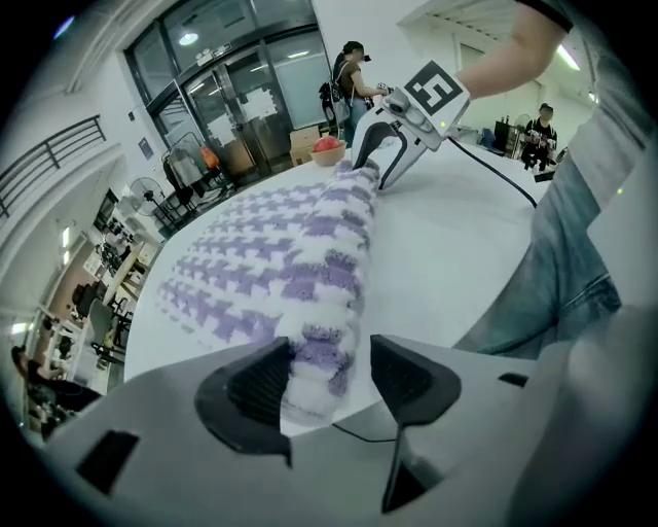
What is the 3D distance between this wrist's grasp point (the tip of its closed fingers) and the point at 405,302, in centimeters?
7.2

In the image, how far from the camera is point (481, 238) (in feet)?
0.565

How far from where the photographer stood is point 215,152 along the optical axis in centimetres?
400.3

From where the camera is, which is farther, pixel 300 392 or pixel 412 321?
pixel 412 321

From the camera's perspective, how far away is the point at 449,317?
0.412 feet

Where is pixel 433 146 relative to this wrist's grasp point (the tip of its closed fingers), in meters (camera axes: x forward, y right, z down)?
(0.070, 0.137, -0.227)

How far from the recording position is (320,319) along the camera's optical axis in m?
0.103

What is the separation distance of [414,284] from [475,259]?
9.2cm

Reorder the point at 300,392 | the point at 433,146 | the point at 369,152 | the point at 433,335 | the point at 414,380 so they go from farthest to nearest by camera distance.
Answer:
the point at 369,152 > the point at 433,146 > the point at 433,335 > the point at 300,392 > the point at 414,380

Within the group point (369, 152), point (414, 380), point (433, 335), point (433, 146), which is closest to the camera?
point (414, 380)

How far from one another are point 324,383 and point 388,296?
0.099 m

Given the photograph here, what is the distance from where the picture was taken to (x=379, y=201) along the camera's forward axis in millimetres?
263

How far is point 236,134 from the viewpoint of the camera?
148.58 inches

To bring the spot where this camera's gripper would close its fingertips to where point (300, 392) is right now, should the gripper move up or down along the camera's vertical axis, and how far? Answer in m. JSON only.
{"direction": "down", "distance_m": 0.027}

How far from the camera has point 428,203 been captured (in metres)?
0.236

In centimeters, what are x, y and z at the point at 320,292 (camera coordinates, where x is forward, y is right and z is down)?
(11.1, -1.1, 2.1)

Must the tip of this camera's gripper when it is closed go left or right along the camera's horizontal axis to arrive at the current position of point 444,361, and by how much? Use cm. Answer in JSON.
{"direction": "right", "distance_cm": 3.7}

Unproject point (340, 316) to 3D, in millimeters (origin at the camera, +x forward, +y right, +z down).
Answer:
(106, 4, 37)

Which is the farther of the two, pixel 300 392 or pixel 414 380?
pixel 300 392

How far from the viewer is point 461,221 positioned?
0.198 metres

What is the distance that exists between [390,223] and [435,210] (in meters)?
0.085

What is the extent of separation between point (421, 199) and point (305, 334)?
27.5cm

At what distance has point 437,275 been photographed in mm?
155

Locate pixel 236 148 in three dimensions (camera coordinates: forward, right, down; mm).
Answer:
(4092, -3267, -3838)

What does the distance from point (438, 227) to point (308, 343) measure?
21.7cm

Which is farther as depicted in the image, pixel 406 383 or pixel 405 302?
pixel 405 302

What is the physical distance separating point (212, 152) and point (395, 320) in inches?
269.44
